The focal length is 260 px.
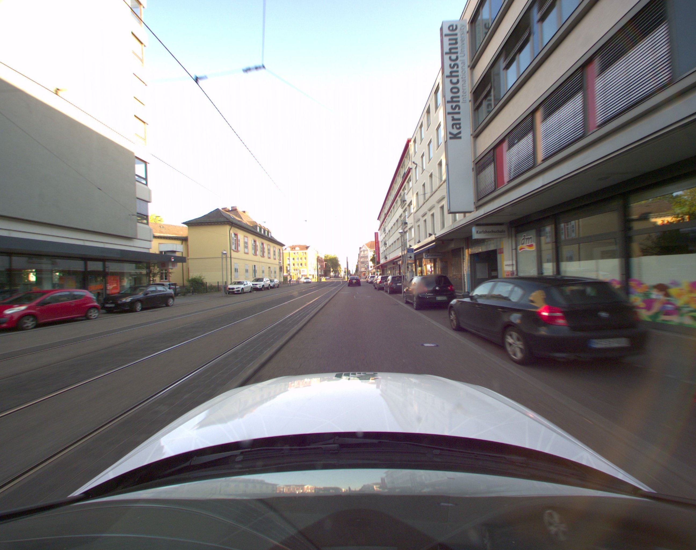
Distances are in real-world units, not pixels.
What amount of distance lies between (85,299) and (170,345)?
10.1 meters

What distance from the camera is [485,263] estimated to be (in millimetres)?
14694

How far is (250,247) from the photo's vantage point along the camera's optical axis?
41083 mm

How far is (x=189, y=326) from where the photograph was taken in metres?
8.30

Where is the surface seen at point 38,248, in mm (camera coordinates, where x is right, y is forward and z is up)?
(-14803, 12279, 1160)

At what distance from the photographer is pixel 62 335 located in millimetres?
8403

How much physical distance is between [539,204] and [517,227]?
103 inches

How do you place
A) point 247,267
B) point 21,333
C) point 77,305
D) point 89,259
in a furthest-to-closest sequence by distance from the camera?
1. point 247,267
2. point 89,259
3. point 77,305
4. point 21,333

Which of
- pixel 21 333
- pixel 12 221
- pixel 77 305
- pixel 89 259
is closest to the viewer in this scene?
pixel 21 333

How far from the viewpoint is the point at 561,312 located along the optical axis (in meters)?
3.78

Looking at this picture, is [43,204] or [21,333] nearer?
[21,333]

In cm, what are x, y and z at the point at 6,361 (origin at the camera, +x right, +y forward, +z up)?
(-686, 516, -172)

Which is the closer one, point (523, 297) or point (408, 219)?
point (523, 297)

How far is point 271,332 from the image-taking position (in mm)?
6816

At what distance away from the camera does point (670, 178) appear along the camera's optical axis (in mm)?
5364

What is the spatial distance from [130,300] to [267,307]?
26.9 feet

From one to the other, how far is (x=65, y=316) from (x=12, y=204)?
6.79 m

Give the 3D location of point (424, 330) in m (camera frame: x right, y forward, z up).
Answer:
(1.97, 7.17, -1.54)

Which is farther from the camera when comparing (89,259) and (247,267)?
(247,267)

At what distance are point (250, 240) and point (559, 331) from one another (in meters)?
42.7

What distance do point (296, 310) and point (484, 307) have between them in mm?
8129

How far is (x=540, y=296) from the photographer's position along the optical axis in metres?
4.02

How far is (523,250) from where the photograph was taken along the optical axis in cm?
1014
